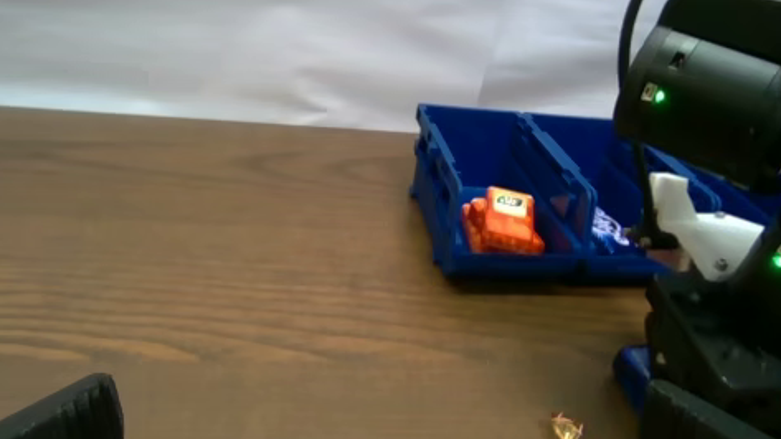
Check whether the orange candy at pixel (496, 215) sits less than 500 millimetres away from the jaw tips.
yes

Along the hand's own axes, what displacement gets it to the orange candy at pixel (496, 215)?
right by 76 millimetres, down by 105 millimetres, forward by 291 millimetres

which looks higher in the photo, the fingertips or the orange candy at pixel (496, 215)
the orange candy at pixel (496, 215)

